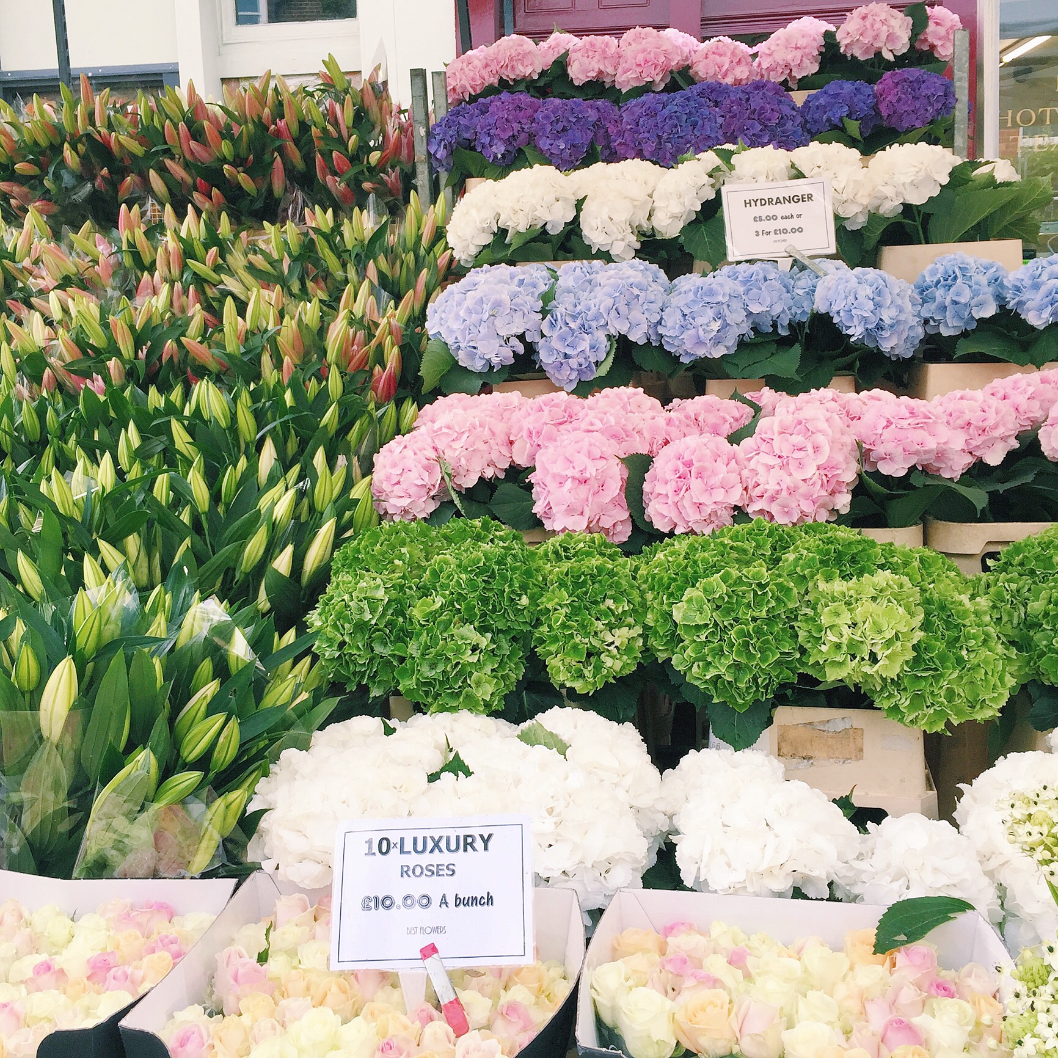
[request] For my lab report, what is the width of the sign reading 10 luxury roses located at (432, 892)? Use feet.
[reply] Somewhere near 0.7 feet.
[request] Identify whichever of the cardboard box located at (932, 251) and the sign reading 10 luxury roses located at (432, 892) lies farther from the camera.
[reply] The cardboard box is deeper.
